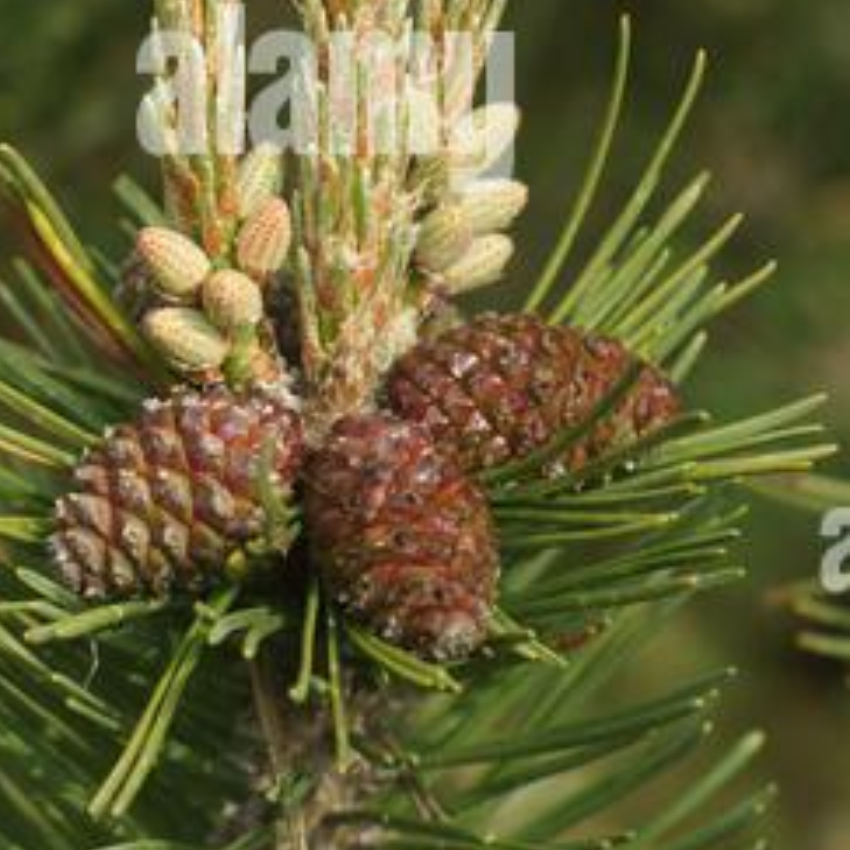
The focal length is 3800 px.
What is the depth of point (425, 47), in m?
0.467
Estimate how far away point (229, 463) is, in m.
0.450
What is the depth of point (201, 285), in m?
0.463
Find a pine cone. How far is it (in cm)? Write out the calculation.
Pixel: (526, 390)
Edges: (390, 383), (676, 400)
Span in pixels = √((676 - 390)² + (400 - 383)²) = 287 px
True span ≈ 3.5 cm
Depth = focal length × true span / span in pixels = 3800 × 3.5 / 287 = 46.3 cm
